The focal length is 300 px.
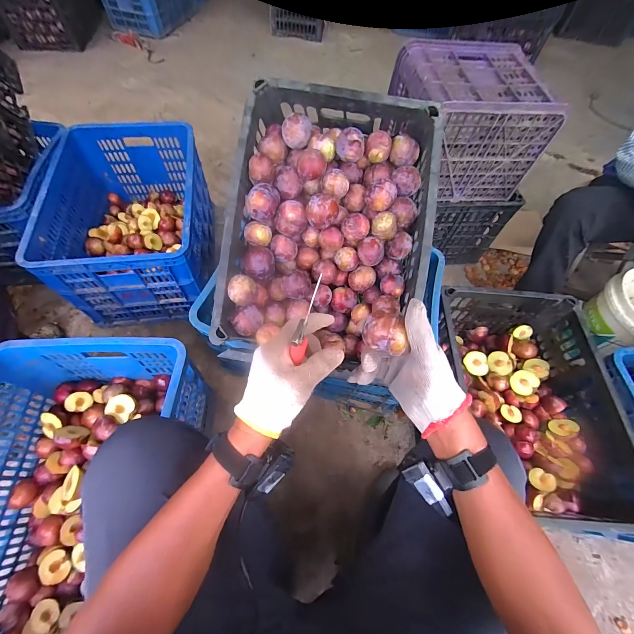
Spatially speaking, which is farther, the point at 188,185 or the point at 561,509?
the point at 188,185

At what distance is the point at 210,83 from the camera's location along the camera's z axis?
170.6 cm

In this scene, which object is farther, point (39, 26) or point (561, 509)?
point (39, 26)

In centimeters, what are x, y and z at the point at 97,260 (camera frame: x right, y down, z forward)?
(-50.1, -12.9, 69.6)

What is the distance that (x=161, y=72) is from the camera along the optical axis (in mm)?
1681

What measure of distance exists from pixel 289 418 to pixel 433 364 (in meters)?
0.17

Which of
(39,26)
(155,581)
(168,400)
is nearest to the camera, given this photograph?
(155,581)

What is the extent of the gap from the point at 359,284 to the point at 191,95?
173.6 centimetres

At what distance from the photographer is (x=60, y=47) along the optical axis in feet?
5.62

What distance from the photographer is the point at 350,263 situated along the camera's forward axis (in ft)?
1.95

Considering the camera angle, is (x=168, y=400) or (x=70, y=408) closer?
(x=168, y=400)

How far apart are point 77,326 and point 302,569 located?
914 millimetres

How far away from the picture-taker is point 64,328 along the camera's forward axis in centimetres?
91.4

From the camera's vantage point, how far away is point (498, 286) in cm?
113.5

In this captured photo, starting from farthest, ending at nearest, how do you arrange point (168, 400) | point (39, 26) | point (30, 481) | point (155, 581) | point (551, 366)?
1. point (39, 26)
2. point (551, 366)
3. point (30, 481)
4. point (168, 400)
5. point (155, 581)

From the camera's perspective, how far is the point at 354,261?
1.948 ft

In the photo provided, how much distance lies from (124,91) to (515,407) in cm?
217.9

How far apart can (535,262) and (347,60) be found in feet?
6.33

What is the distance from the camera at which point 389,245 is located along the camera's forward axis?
612 millimetres

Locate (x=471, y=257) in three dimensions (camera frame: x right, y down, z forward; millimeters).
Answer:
(578, -224, 1139)

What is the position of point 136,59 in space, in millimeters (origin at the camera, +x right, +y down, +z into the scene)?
(-1012, -1440, 1700)

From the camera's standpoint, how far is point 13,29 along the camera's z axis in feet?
5.34

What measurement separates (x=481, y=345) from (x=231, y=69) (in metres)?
2.01
